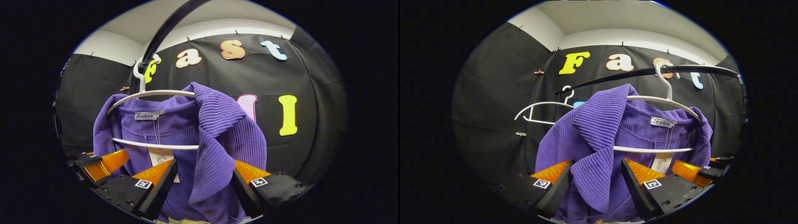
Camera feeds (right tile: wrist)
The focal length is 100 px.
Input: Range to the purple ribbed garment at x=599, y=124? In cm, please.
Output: It's about 11.1 cm away.
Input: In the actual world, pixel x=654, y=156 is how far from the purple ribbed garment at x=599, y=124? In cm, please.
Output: About 13.3 cm.
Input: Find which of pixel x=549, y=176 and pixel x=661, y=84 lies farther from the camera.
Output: Pixel x=661, y=84, I'd say.
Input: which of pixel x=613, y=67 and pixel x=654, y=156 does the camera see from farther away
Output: Looks like pixel x=613, y=67.
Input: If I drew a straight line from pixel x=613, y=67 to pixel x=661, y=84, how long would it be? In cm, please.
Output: Straight line: 42.3 cm.
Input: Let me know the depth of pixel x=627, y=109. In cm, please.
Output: About 15.6 cm.
